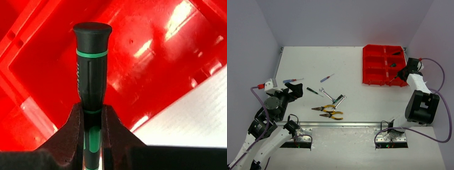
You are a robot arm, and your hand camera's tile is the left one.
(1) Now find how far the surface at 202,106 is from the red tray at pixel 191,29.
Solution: approximately 7.6 centimeters
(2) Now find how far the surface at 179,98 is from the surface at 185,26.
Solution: approximately 9.0 centimeters
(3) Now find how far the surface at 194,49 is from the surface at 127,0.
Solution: approximately 7.9 centimeters
